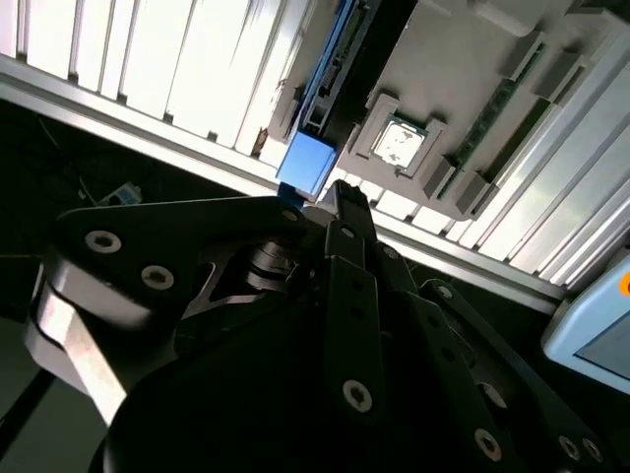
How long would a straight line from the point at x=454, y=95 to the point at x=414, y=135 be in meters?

0.045

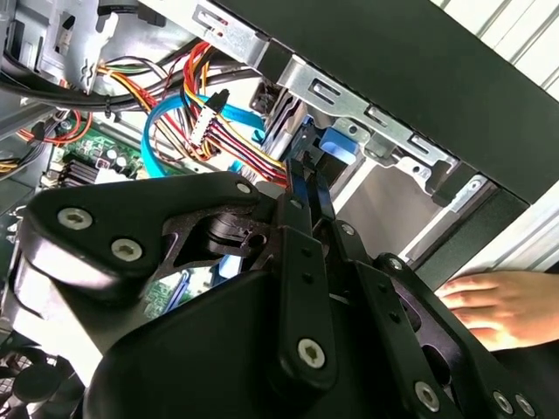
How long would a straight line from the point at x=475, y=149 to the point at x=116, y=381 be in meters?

0.141

